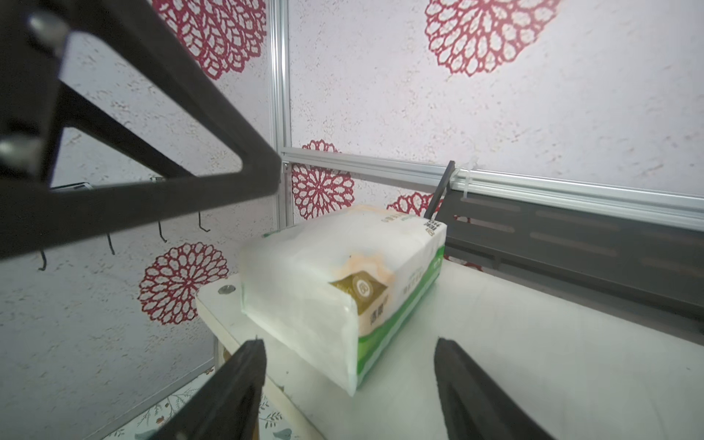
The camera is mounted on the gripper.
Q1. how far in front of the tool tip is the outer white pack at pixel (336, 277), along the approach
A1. 3.4 cm.

